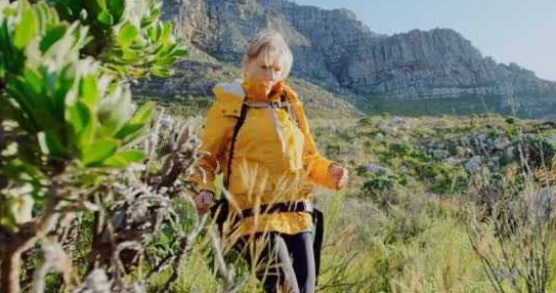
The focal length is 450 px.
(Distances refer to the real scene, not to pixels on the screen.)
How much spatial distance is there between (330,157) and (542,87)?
7988 cm

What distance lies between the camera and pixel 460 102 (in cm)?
6967

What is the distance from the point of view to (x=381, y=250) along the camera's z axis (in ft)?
11.6

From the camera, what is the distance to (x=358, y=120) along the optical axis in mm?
21911

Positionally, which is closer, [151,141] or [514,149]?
[151,141]

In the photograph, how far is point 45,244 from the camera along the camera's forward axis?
83 centimetres

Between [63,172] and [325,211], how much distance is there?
3.37 m

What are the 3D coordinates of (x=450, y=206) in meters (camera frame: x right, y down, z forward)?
(2.16, 0.75, 5.63)

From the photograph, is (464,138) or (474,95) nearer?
(464,138)

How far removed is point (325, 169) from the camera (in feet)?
7.67

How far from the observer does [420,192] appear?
8.88 m

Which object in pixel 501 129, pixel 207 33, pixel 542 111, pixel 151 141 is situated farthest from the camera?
pixel 207 33

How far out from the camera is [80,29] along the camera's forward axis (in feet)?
3.03

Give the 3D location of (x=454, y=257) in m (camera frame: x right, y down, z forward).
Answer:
(1.05, 0.66, 2.66)

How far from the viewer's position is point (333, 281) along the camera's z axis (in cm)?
278

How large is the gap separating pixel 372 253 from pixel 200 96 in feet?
140

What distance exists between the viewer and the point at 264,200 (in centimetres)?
214

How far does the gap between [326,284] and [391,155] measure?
11.9 m

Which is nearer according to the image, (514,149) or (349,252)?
(349,252)

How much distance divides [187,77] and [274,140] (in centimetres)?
4860

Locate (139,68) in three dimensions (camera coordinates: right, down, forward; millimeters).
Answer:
(-465, -264, 1530)

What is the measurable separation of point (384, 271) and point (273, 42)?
1775 millimetres

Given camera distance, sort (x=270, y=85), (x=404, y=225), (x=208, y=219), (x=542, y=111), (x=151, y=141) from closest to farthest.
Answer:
(x=151, y=141), (x=270, y=85), (x=208, y=219), (x=404, y=225), (x=542, y=111)
